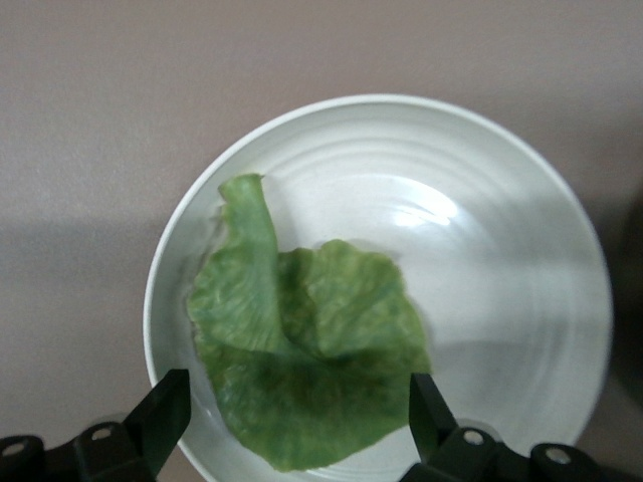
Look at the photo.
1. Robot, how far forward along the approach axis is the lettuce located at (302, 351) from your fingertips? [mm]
7
